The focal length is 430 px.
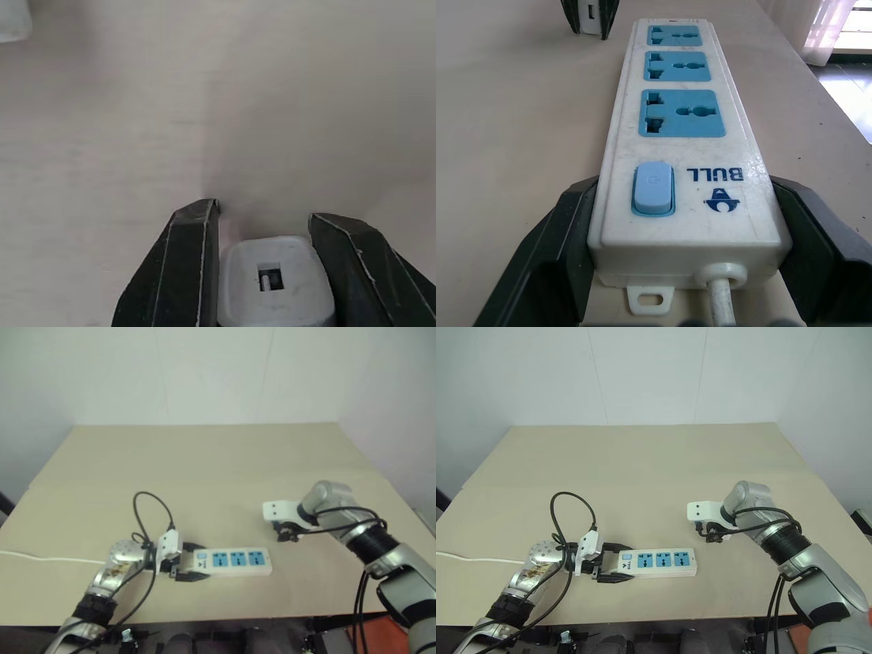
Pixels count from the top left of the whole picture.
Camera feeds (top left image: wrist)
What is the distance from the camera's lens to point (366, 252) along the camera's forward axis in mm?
73

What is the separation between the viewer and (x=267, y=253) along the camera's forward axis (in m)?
0.09

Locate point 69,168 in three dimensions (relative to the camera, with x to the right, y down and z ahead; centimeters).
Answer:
(-3.5, 0.1, 10.3)

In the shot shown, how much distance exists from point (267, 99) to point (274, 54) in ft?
0.04

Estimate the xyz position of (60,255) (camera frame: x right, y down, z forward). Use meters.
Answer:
(-0.039, 0.023, 0.106)

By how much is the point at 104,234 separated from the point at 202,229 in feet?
0.12

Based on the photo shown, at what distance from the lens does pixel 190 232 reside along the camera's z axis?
3.10 inches

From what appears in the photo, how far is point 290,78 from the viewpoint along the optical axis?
10.2cm

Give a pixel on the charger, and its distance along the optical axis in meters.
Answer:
(276, 293), 0.080 meters

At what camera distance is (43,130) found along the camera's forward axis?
0.330ft

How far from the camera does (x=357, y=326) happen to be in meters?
0.07

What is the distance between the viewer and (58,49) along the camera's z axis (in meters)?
0.10

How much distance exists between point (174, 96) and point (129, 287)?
50 mm

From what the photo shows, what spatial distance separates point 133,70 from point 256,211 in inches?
1.81

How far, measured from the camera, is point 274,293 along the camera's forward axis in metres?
0.08
